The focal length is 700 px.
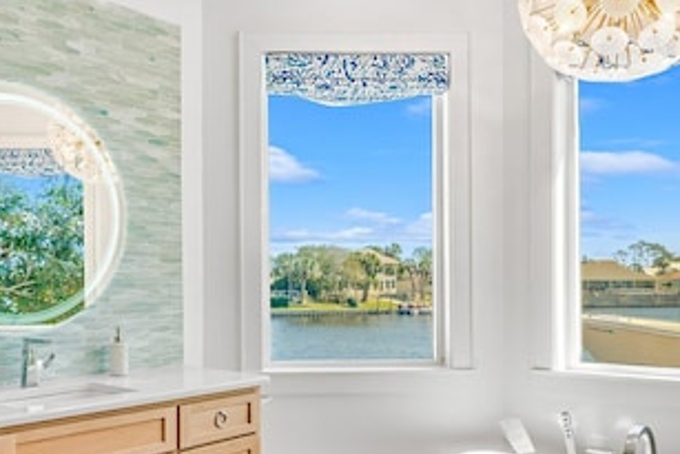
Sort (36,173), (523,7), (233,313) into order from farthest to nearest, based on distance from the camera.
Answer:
(233,313) > (36,173) > (523,7)

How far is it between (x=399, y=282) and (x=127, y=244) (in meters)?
1.24

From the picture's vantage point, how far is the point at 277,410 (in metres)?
3.03

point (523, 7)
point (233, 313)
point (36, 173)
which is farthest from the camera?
point (233, 313)

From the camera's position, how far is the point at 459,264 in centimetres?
318

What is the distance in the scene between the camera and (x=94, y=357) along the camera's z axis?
2.59 m

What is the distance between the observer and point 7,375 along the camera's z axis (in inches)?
91.2

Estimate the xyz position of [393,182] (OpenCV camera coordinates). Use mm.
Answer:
(235, -195, 3270)

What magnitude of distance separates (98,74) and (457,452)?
7.24 ft

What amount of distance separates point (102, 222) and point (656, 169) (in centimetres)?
226

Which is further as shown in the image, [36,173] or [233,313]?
[233,313]

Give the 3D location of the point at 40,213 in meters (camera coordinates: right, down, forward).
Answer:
(-1.09, -0.05, 2.47)

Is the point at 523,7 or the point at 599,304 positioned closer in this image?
the point at 523,7

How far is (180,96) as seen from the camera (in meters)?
3.00

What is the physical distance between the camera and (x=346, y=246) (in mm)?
3218

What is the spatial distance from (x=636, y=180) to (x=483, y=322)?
34.1 inches

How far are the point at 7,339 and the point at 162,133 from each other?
1053 mm

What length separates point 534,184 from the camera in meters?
3.15

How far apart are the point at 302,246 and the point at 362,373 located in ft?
2.07

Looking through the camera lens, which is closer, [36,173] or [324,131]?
[36,173]

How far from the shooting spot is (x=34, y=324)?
2.41 m

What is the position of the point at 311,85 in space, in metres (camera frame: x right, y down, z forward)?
(-0.14, -0.62, 3.18)

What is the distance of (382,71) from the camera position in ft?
10.6
